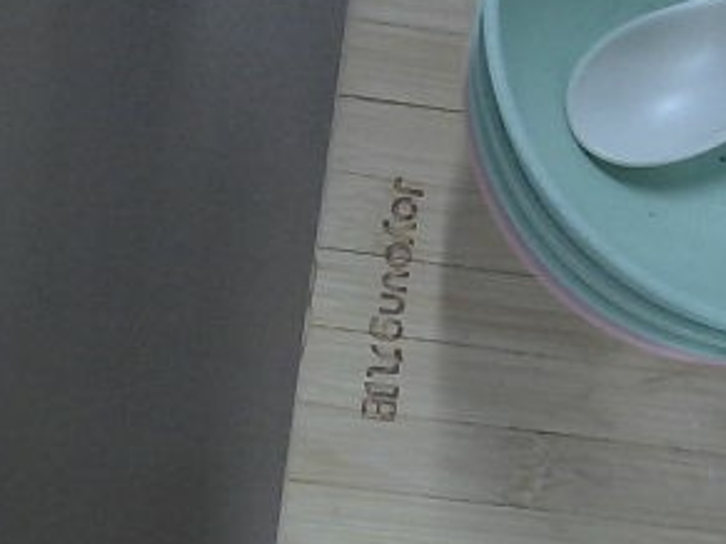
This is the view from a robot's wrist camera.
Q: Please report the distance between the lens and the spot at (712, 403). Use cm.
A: approx. 33.2 cm
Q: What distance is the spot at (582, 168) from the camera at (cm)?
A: approx. 27.7 cm
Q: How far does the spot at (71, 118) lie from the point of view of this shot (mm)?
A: approx. 349 mm
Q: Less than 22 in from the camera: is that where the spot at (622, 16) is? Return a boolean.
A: true
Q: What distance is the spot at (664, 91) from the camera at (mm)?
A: approx. 276 mm
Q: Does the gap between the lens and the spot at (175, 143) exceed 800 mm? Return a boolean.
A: false
